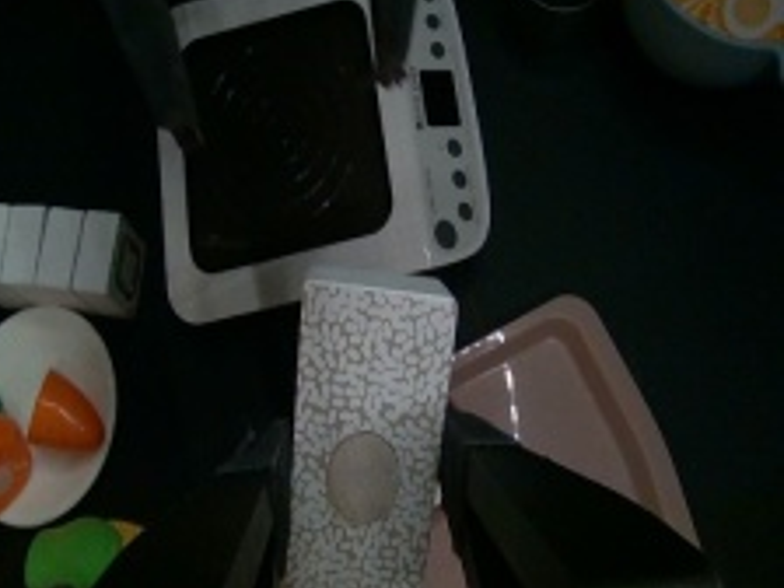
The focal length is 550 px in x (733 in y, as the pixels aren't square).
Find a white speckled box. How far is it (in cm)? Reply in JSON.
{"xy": [376, 348], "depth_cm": 12.5}
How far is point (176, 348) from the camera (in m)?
0.35
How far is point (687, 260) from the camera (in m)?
0.34
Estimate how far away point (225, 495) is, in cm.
10.1
